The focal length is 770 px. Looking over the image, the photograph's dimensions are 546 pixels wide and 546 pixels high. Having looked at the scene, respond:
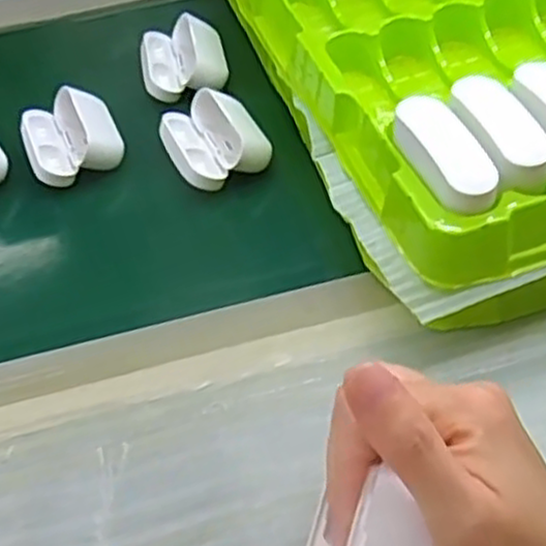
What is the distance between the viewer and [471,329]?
35.7cm

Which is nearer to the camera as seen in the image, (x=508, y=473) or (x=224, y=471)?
(x=508, y=473)

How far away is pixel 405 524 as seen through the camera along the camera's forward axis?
0.23 meters

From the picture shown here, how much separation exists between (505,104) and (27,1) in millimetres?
430

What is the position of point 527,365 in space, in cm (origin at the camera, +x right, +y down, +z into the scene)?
(11.4, 4.1, 34.3)

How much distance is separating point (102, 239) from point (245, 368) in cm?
13.1

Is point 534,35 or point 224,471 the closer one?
point 224,471

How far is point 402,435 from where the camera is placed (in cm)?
21.2

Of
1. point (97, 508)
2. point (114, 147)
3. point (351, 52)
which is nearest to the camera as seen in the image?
point (97, 508)

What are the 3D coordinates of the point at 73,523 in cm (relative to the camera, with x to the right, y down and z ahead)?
(-8.1, 10.2, 31.7)

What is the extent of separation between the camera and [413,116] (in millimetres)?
339

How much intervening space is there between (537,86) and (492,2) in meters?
0.10

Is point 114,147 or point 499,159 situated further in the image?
point 114,147

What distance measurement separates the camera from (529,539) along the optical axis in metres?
0.21

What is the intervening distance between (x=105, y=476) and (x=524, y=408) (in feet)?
0.59

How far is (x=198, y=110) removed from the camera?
0.47 metres

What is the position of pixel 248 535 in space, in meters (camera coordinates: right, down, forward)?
(-0.010, 0.105, 0.308)

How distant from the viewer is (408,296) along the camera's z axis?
33.6 cm

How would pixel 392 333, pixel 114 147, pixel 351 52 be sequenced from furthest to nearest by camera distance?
pixel 114 147
pixel 351 52
pixel 392 333

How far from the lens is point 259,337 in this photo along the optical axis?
374 mm

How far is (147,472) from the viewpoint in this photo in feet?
1.08

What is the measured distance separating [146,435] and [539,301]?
0.628ft

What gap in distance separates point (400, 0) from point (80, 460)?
0.32 m
